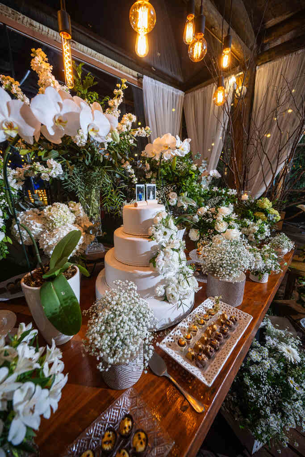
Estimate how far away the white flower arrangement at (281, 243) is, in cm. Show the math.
Opposite edges: (273, 236), (289, 251)
True span ≈ 18.0 cm
Span in the image = sqrt((289 - 273)^2 + (251 - 236)^2) = 22 px
Focal length ≈ 180 px
Distance from the camera = focal length * true span / span in the image = 180 * 18.0 / 22 = 147.3 cm
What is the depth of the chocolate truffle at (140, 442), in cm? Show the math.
Opposite edges: (139, 429), (139, 455)
True span ≈ 6.5 cm
Span in the image = 455 - 429 = 26 px
Distance from the camera = focal length * true span / span in the image = 180 * 6.5 / 26 = 45.0 cm
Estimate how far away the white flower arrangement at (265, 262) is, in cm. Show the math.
Opposite edges: (264, 245), (263, 276)
True span ≈ 19.4 cm
Span in the image = sqrt((264 - 263)^2 + (276 - 245)^2) = 31 px
Distance from the camera = focal length * true span / span in the image = 180 * 19.4 / 31 = 112.6 cm
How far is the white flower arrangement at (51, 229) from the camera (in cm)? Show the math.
Opposite edges: (19, 227), (93, 227)
True span ≈ 33.9 cm
Span in the image = 93 - 19 = 74 px
Distance from the camera = focal length * true span / span in the image = 180 * 33.9 / 74 = 82.5 cm
